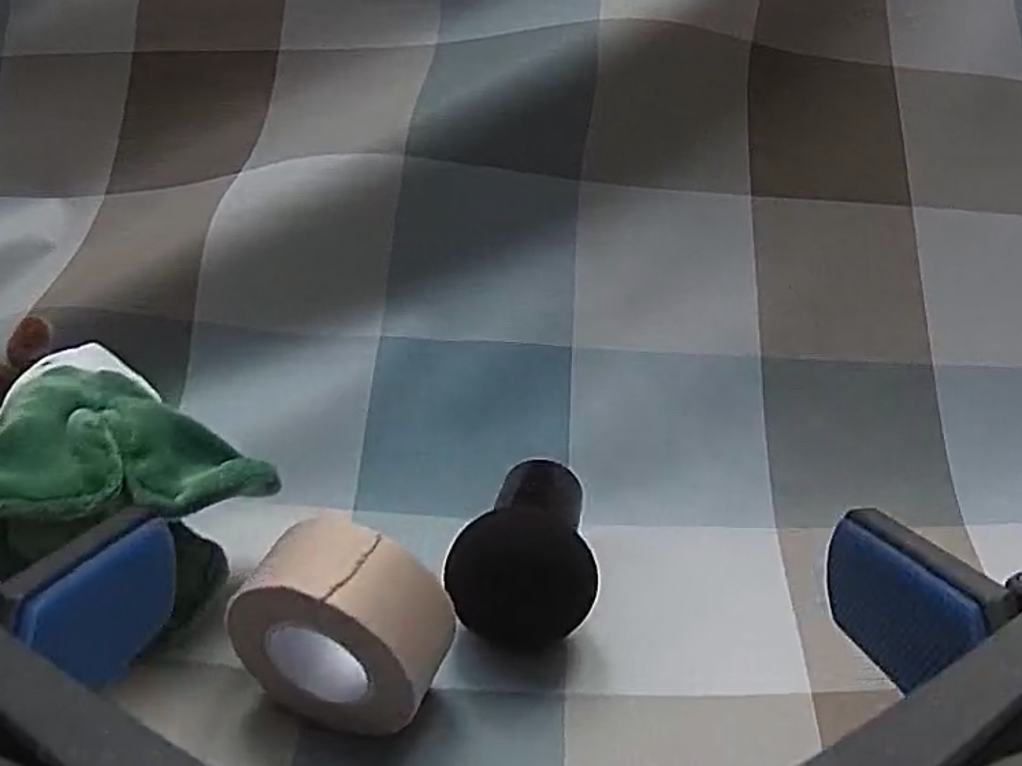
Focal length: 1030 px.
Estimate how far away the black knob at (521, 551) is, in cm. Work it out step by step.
True size: about 3.5 cm
Edges: (479, 517), (591, 608)
Apparent size = sqrt((591 - 479)^2 + (608 - 517)^2) = 144 px
Depth = focal length * true size / apparent size = 1030 * 3.5 / 144 = 25.0 cm
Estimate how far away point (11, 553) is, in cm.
22.5
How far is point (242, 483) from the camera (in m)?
0.247
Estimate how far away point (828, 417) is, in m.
0.317
